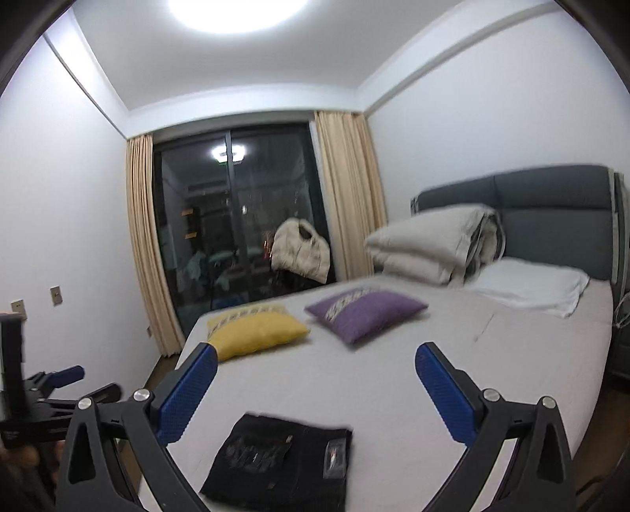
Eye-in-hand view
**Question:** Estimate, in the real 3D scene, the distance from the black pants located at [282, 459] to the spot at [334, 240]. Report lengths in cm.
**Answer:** 262.9 centimetres.

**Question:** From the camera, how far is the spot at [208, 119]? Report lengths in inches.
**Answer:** 86.0 inches.

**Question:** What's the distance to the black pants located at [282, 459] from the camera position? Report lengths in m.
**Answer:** 0.319 metres.

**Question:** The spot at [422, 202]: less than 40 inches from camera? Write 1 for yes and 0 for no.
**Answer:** 0

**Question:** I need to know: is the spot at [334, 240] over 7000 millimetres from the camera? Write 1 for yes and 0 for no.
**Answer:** 0

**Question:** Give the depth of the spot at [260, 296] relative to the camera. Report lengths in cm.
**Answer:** 299.3 centimetres.

